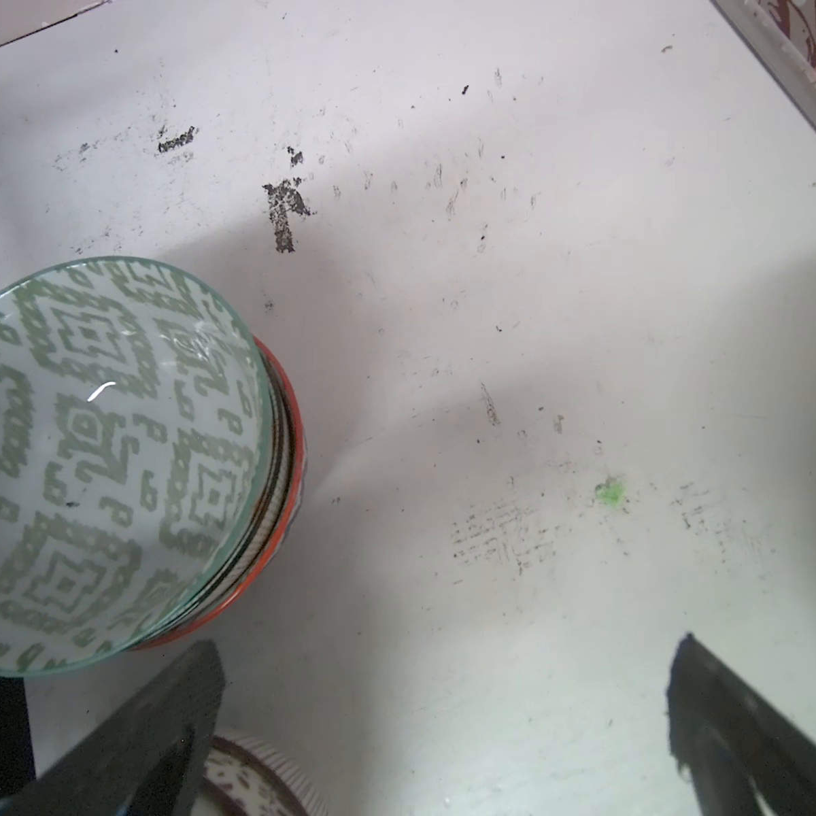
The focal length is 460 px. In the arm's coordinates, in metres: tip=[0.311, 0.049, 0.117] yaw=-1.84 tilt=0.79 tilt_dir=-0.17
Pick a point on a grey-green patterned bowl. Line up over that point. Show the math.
Grey-green patterned bowl: at (64, 466)
Where the gripper would land: (466, 611)
Offset right in the image ~ -0.150 m
Offset up in the image ~ 0.052 m
Image right, in the arm's axes = (cos(yaw), sin(yaw)) = (cos(-1.84), sin(-1.84)) = (-0.266, -0.964)
Image up, in the arm's axes = (-sin(yaw), cos(yaw)) = (0.964, -0.266)
Move = offset right * image right + offset up * image up = -0.150 * (-0.266, -0.964) + 0.052 * (0.964, -0.266) = (0.090, 0.131) m
Target = tip + move = (0.311, 0.049) + (0.090, 0.131) = (0.401, 0.180) m
Distance to move = sqrt(0.090**2 + 0.131**2) = 0.159 m
Lined up before the move (within 0.02 m)? 0.159 >= 0.02, so no
